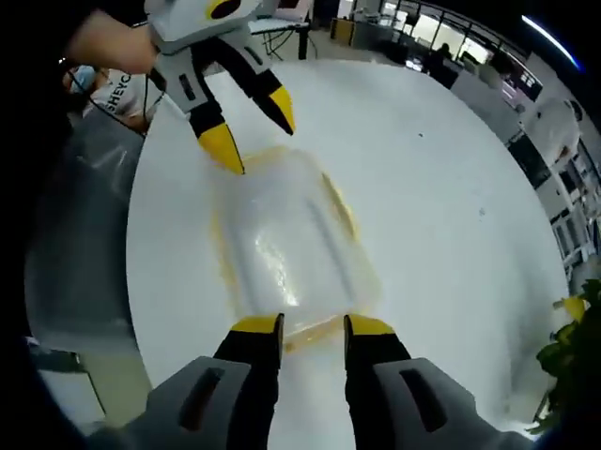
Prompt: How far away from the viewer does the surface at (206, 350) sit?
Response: 17.1 cm

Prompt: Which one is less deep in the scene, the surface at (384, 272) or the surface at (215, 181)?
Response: The surface at (384, 272)

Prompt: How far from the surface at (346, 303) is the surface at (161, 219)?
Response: 27.5 cm

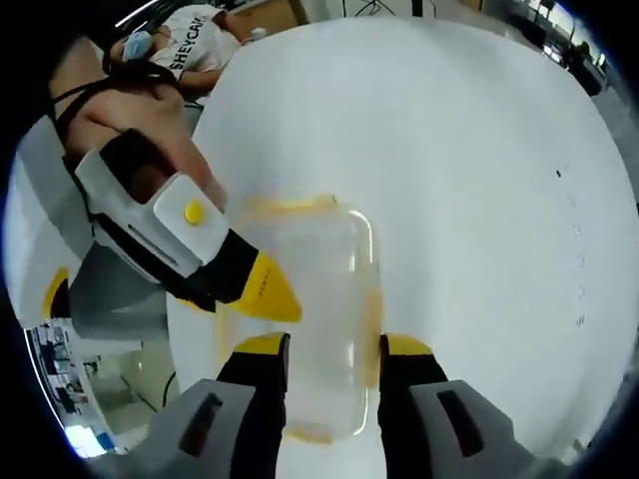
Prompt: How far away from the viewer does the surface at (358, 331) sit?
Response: 18.7 cm

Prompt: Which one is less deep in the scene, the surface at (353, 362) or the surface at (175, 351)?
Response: The surface at (353, 362)

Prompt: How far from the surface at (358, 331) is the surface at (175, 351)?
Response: 28.4 cm

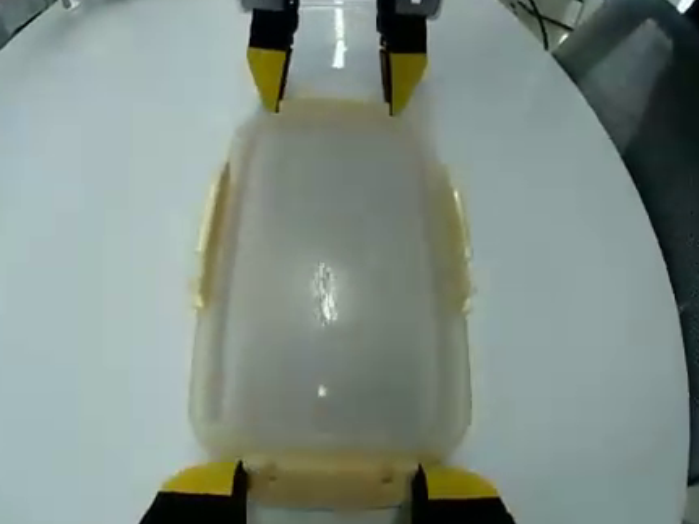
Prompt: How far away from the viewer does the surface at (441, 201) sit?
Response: 17.0 cm

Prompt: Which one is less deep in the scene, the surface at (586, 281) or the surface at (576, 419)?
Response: The surface at (576, 419)

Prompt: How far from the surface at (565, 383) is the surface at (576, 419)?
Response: 1.9 cm

